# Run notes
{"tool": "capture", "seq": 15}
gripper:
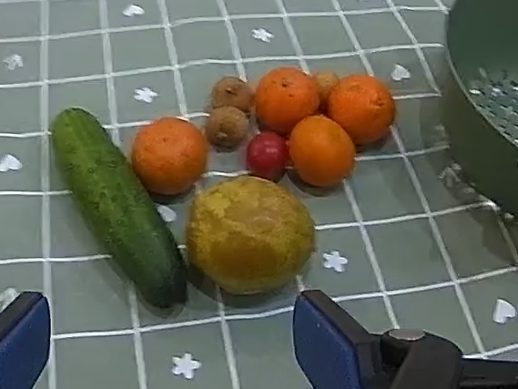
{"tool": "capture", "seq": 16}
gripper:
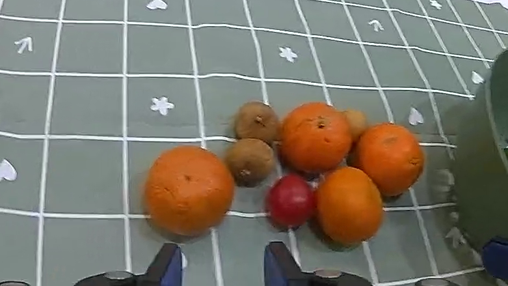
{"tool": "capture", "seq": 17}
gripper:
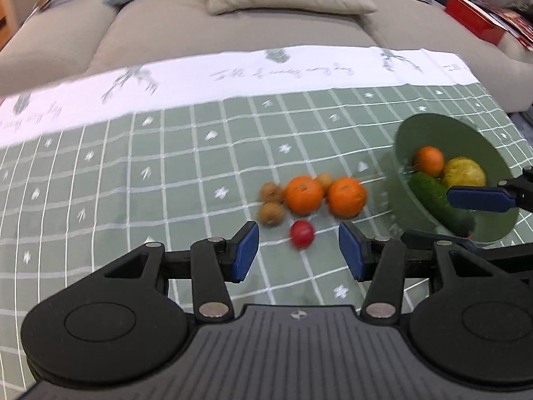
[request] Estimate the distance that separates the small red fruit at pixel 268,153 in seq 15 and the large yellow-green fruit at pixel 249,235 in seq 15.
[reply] Straight line: 3.6 in.
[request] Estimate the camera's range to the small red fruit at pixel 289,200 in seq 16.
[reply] Maybe 10.3 in.
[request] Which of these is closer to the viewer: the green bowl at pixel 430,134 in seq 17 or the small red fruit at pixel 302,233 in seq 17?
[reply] Going with the small red fruit.
